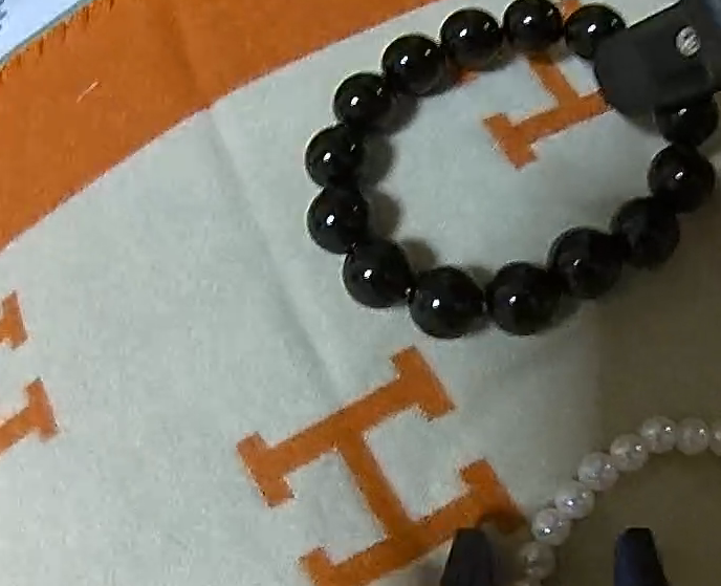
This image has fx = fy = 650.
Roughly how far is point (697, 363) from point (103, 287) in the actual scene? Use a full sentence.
Going straight from point (697, 363) to point (103, 287) covers 0.144 metres.

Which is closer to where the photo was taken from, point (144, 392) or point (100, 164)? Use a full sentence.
Comparing how far point (144, 392) and point (100, 164) are from the camera, the nearer is point (144, 392).

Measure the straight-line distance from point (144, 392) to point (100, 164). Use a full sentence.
The distance separating point (144, 392) and point (100, 164) is roughly 0.068 metres.

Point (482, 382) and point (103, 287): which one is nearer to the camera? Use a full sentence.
Of the two, point (482, 382) and point (103, 287), the one nearest the camera is point (482, 382).

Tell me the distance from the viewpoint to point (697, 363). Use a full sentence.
The z-distance from the camera to point (697, 363) is 0.125 metres.

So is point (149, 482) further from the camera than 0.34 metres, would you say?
No.

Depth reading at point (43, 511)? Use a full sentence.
The picture puts point (43, 511) at a depth of 0.142 metres.

